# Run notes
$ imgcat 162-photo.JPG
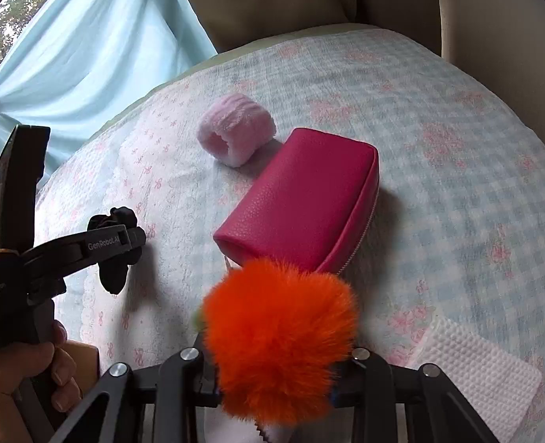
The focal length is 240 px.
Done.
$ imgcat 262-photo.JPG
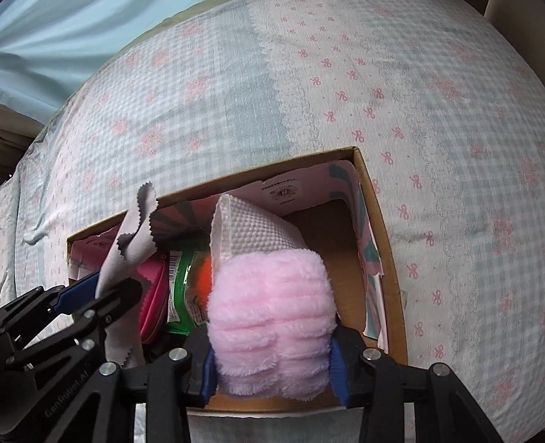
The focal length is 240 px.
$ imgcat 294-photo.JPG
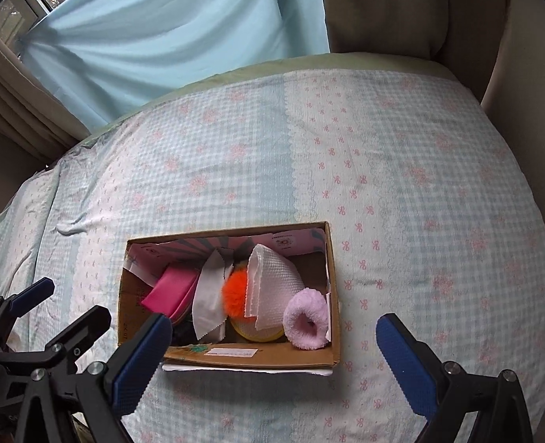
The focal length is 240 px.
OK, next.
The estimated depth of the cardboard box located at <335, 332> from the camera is 23 cm.
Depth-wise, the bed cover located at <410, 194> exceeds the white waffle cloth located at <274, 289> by 8 cm.
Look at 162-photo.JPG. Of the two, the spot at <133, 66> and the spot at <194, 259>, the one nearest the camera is the spot at <194, 259>.
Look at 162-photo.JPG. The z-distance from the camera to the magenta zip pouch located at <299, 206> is 12 cm.
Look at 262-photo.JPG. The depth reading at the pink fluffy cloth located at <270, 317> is 9 cm.
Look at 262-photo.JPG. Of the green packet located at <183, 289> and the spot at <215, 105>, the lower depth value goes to the green packet located at <183, 289>.
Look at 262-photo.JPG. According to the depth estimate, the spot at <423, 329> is 19 cm from the camera.
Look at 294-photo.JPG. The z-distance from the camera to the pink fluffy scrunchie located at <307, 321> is 27 cm.
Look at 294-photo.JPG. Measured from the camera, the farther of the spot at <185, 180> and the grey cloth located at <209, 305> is the spot at <185, 180>.
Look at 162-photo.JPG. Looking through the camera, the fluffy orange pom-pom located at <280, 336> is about 7 cm away.
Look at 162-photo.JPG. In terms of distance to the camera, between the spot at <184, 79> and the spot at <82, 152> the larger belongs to the spot at <82, 152>.
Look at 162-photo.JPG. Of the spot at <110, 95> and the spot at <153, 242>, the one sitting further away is the spot at <110, 95>.
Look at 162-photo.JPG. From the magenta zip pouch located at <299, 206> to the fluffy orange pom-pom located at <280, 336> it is 7 cm.
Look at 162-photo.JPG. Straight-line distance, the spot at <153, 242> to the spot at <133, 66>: 76 cm.
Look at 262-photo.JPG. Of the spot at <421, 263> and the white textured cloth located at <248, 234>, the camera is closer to the white textured cloth located at <248, 234>.
